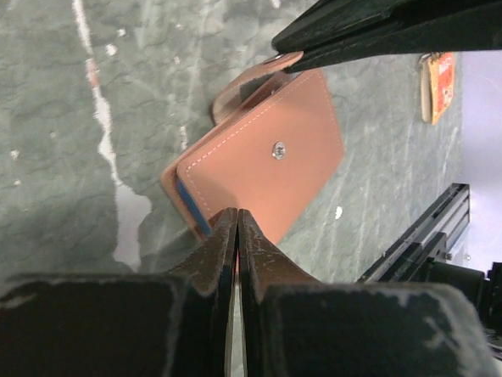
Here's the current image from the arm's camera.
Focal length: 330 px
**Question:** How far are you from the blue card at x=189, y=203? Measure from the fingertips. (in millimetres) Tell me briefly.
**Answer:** Roughly 25 millimetres.

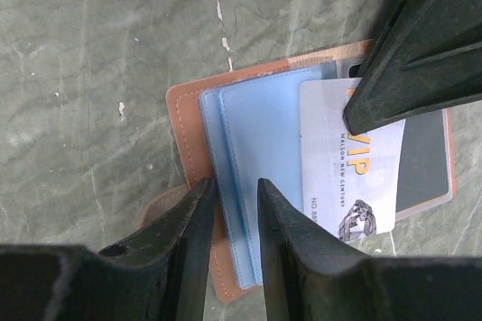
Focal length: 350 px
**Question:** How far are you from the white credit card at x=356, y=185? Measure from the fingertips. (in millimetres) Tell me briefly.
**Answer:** Roughly 65 millimetres.

